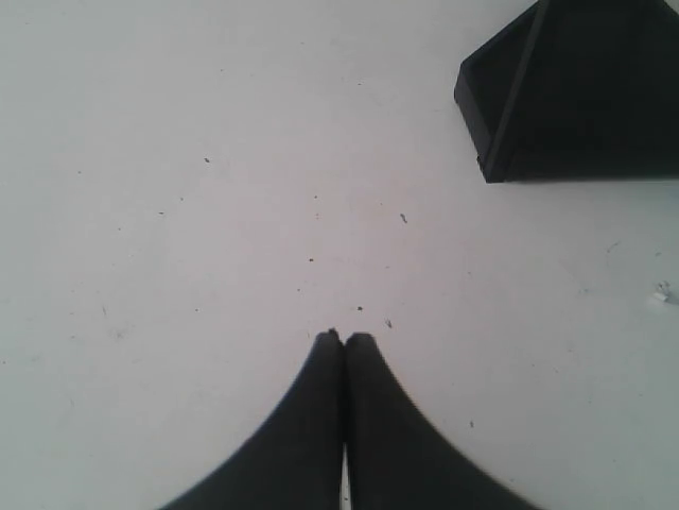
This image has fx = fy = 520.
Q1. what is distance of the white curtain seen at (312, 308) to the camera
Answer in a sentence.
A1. No white curtain in view, so I can't say.

Q2. Estimate the camera's range to the spot at pixel (255, 471). Answer in a sentence.
A2. I'd estimate 2.6 inches.

Q3. Give the pixel coordinates of the white table.
A3. (213, 213)

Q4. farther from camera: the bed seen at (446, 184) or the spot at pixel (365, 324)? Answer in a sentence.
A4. I don't see the bed anywhere in the frame.

